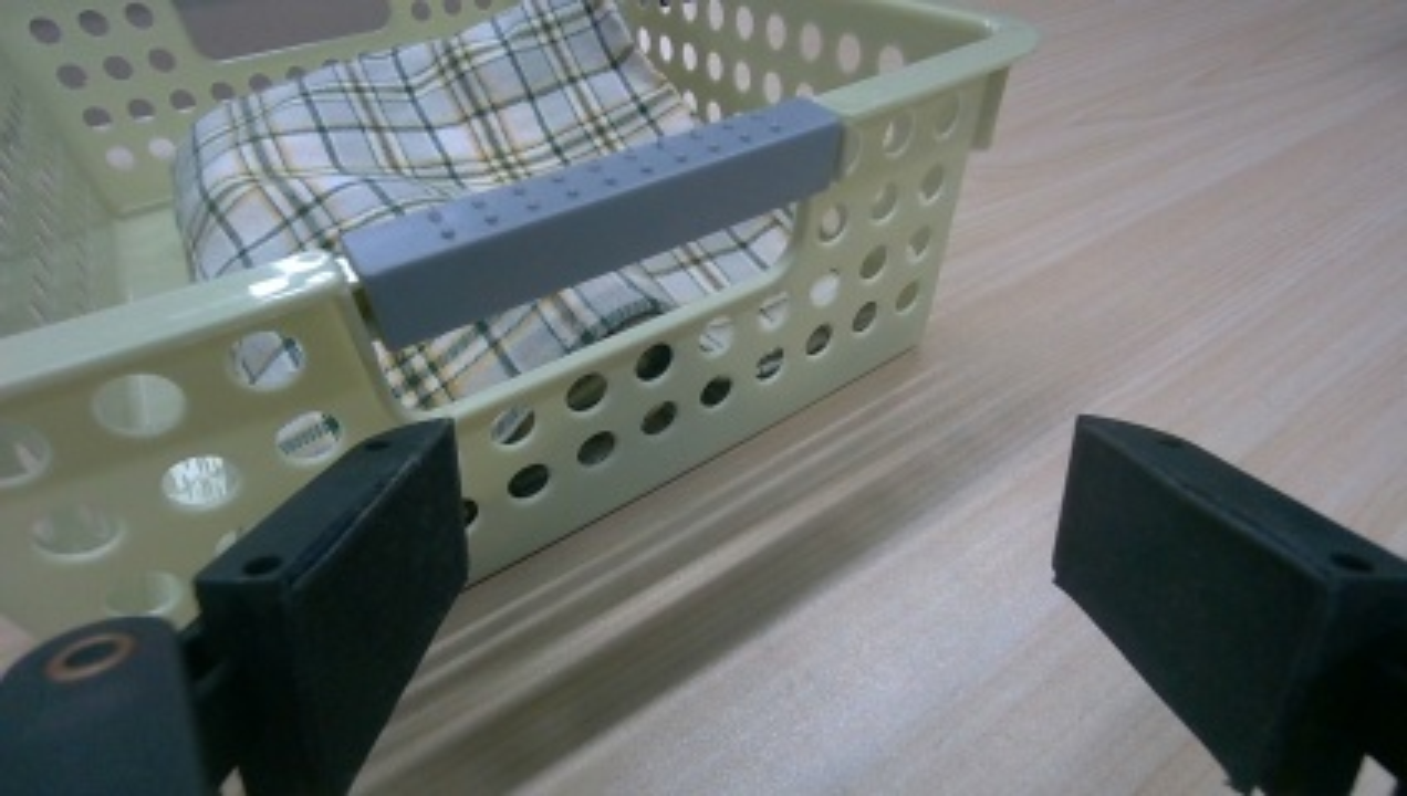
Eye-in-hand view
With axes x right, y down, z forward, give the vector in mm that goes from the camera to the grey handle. (-31, -18, 92)
